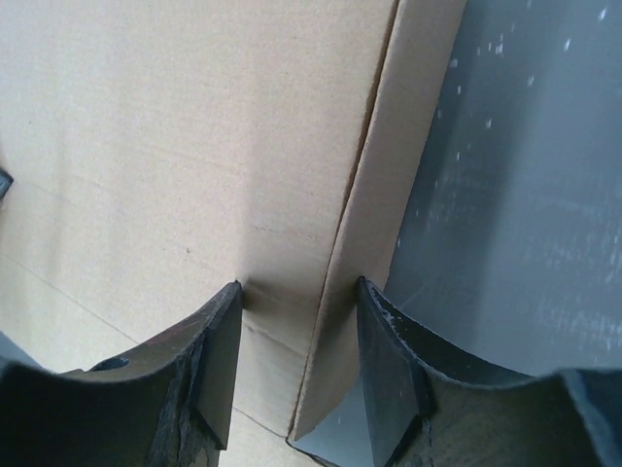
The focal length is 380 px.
pixel (99, 281) vs the box @ (185, 136) closest: the box @ (185, 136)
estimated depth of pixel (414, 103): 14.1 cm
pixel (353, 252) depth from viewpoint: 13.7 cm
